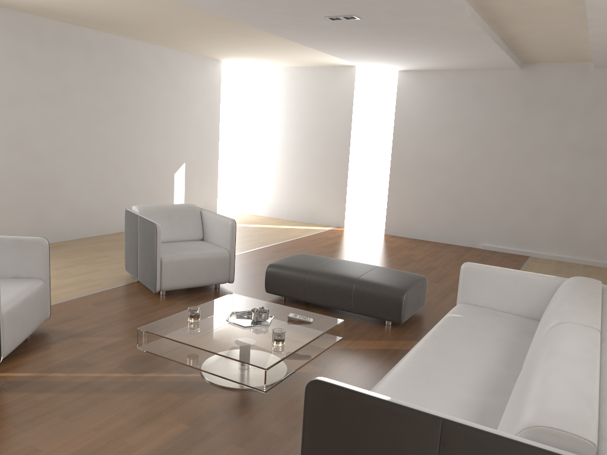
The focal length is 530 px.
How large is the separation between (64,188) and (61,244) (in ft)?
2.30

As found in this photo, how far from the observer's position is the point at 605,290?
312 cm

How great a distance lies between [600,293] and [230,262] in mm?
3043

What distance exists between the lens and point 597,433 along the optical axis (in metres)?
1.46

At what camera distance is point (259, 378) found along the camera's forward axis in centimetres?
277

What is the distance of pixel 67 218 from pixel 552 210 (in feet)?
20.7

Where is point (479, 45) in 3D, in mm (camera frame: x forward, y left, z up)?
(5608, -1875, 1938)

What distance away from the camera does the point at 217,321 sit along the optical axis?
3.22m

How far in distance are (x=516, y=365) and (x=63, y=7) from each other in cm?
531

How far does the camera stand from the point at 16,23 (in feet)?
18.5

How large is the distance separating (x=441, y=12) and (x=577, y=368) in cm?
332

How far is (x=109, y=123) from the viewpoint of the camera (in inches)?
271

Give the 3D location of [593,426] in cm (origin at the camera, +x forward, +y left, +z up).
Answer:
(147, -81, -56)

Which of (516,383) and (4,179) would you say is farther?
(4,179)

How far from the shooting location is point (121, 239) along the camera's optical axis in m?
6.83

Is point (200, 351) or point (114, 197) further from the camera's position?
point (114, 197)

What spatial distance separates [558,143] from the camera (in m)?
6.96

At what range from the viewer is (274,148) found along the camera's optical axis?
9149 mm

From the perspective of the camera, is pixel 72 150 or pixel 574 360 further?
pixel 72 150

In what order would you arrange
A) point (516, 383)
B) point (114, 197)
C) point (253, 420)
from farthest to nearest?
point (114, 197) > point (253, 420) > point (516, 383)

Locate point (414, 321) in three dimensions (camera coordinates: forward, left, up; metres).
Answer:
(4.34, -0.92, -0.78)

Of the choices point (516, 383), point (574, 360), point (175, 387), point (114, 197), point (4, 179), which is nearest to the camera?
point (574, 360)

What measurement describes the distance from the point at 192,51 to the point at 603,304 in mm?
6610
